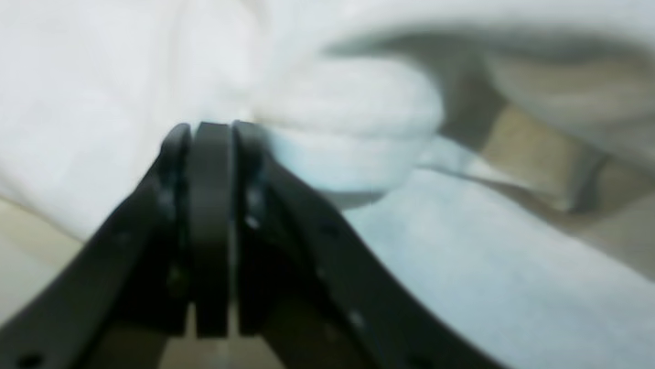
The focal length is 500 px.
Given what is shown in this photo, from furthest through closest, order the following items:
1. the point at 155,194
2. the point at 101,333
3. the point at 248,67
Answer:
the point at 248,67 > the point at 155,194 > the point at 101,333

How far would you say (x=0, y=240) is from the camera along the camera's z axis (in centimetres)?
13.3

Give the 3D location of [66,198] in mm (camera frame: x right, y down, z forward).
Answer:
(-70, 4, 126)

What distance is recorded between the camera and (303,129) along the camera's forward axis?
0.113m

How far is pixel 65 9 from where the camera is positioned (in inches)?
5.25

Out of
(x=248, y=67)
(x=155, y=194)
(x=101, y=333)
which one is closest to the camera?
(x=101, y=333)

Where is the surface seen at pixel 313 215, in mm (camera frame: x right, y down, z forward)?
(-3, 5, 85)

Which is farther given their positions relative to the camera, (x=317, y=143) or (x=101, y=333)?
(x=317, y=143)

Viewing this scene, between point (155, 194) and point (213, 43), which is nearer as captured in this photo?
point (155, 194)

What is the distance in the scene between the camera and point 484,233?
0.446 feet

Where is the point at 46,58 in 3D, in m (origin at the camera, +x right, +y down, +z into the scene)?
(-0.080, -0.036, 0.132)

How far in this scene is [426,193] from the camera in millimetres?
134

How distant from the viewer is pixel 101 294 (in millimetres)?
64

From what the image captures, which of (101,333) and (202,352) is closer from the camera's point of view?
(101,333)

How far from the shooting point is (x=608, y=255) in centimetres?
13.9

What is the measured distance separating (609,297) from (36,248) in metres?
0.154

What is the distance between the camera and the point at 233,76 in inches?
4.88

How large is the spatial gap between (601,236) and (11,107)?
0.161 m

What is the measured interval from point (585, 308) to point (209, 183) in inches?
4.04

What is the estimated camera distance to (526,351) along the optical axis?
0.439 ft

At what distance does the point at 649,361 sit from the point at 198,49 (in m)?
0.137

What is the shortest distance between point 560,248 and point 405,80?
62 mm
